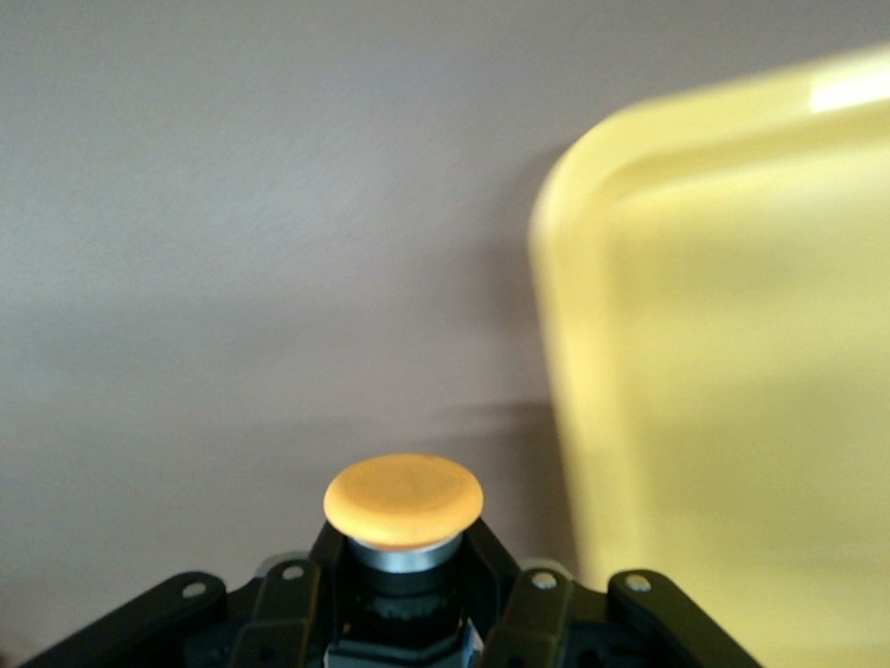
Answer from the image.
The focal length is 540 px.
Prompt: How far back from the lens is the orange cap? Use inches. Tell me briefly.
Response: Looking through the camera, the orange cap is about 5in away.

Prompt: Depth estimate for the yellow tray, please. Use inches. Tell me briefly.
Response: The yellow tray is at a depth of 8in.

Prompt: In this image, is the orange cap narrower than 0.64in?
Response: Nope

